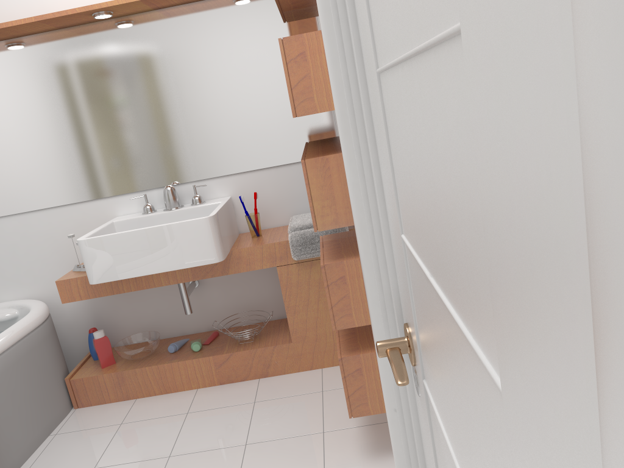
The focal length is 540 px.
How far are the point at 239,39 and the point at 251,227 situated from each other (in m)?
0.97

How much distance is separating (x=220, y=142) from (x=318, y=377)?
1.33 m

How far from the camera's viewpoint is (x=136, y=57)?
2794 mm

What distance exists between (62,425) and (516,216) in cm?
300

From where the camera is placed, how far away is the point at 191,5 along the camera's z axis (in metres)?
2.73

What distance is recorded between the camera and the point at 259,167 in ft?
9.59

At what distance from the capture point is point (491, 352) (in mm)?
341

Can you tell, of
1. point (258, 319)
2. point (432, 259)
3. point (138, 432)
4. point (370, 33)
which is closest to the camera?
point (432, 259)

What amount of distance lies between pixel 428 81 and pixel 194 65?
8.61 feet

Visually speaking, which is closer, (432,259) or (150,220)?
(432,259)

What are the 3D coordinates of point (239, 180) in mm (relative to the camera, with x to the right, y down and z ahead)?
(-394, -291, 2948)

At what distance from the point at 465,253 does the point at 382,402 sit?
171 centimetres

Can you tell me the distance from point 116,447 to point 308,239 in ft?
4.23

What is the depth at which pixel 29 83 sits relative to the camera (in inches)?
111

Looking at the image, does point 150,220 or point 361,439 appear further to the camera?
point 150,220

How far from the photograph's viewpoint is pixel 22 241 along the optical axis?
3038 mm

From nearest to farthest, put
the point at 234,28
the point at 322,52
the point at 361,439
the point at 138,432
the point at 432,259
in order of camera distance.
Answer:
the point at 432,259
the point at 322,52
the point at 361,439
the point at 138,432
the point at 234,28

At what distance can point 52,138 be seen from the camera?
9.49ft

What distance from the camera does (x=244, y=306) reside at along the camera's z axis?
10.2 ft

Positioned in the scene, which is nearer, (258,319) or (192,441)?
(192,441)

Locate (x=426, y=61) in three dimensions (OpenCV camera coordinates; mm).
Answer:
(81, -121, 379)

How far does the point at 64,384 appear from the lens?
2.85 meters

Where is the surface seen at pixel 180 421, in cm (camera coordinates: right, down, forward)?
(-62, 89, 256)
